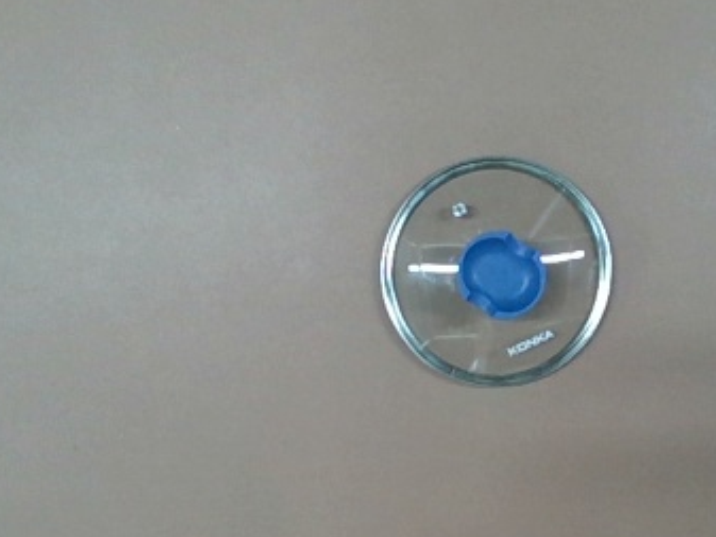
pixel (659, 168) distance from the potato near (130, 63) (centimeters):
No potato in this image
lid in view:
True
